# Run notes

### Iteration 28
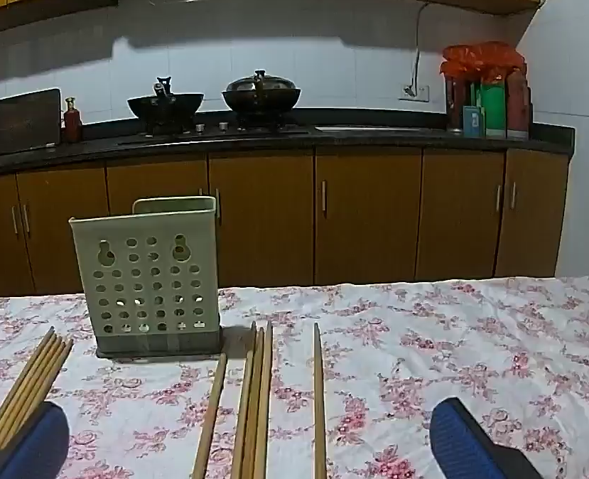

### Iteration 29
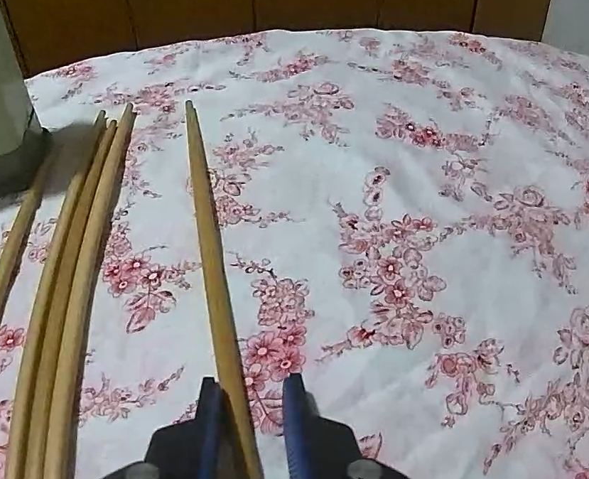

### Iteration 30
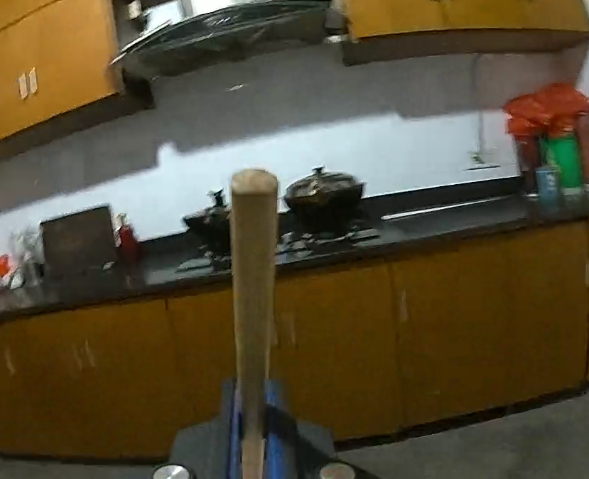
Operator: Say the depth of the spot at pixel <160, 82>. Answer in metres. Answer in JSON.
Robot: {"value_m": 1.9}
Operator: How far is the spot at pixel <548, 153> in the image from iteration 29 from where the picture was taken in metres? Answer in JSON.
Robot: {"value_m": 0.2}
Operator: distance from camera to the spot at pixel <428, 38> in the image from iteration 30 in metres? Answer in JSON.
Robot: {"value_m": 1.6}
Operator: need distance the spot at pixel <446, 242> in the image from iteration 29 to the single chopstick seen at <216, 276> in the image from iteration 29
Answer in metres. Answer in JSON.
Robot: {"value_m": 0.1}
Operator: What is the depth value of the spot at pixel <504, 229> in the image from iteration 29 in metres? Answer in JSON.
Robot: {"value_m": 0.2}
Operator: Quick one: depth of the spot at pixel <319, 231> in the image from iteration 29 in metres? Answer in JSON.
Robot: {"value_m": 0.2}
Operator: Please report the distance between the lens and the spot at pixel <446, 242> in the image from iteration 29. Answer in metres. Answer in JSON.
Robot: {"value_m": 0.2}
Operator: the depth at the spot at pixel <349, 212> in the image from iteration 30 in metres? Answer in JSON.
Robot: {"value_m": 1.6}
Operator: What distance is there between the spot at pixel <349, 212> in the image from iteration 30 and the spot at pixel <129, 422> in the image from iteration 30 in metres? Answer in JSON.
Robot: {"value_m": 1.2}
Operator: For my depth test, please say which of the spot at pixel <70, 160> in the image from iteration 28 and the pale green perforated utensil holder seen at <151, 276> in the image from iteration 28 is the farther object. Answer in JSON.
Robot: {"value": "spot at pixel <70, 160> in the image from iteration 28"}
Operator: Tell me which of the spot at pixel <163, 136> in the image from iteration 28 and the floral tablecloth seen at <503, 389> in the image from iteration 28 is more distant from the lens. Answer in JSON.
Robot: {"value": "spot at pixel <163, 136> in the image from iteration 28"}
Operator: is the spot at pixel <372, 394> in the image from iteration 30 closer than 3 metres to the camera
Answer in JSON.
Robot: {"value": true}
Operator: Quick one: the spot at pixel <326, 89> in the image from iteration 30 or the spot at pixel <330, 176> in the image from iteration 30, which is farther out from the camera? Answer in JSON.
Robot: {"value": "spot at pixel <326, 89> in the image from iteration 30"}
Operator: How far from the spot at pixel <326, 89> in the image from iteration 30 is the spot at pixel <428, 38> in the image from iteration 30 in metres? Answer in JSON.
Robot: {"value_m": 0.5}
